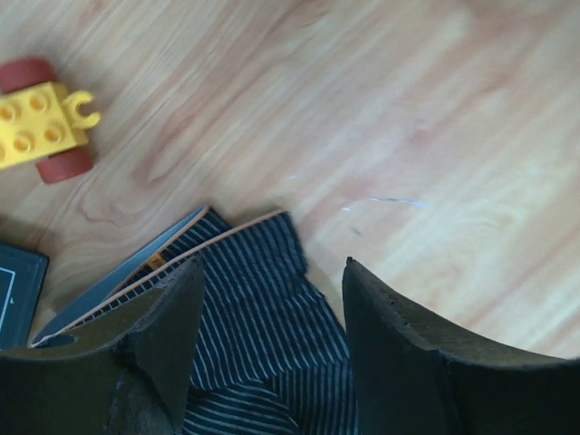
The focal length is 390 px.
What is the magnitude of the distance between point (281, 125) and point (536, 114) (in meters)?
0.166

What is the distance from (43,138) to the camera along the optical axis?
0.191 metres

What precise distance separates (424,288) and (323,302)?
83 millimetres

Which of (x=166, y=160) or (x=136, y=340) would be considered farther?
(x=166, y=160)

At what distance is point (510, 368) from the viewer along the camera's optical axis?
0.043 m

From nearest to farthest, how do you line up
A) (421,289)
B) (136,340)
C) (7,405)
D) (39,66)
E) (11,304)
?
(7,405)
(136,340)
(39,66)
(11,304)
(421,289)

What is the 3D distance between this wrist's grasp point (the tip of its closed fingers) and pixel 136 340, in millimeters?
79

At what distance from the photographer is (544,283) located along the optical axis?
0.954 feet

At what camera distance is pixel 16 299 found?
0.220 metres

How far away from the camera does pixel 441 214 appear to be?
10.44 inches

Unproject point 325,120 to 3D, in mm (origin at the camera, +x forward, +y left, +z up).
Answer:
(239, -21, 59)

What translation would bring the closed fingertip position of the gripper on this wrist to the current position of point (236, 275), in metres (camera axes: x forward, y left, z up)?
(0.091, 0.026, -0.017)

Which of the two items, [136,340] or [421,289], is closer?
[136,340]

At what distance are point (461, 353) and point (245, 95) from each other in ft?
0.638

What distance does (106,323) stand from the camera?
8.4cm

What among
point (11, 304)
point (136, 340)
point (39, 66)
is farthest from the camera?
point (11, 304)

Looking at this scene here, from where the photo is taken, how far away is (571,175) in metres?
0.271

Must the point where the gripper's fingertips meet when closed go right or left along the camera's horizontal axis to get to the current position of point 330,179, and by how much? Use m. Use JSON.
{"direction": "right", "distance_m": 0.032}

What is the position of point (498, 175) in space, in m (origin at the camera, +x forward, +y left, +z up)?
(0.264, -0.138, 0.028)

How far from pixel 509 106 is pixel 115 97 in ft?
0.790

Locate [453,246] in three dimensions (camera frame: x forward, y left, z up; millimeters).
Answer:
(273, -112, -20)

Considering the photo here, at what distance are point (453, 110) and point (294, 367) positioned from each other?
187mm

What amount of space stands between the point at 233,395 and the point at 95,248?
126mm

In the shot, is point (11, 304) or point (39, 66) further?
point (11, 304)

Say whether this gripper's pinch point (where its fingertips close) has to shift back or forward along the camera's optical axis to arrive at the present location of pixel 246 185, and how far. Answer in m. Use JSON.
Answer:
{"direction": "forward", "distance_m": 0.093}

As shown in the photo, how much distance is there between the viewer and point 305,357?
234mm

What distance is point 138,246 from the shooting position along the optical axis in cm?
24.3
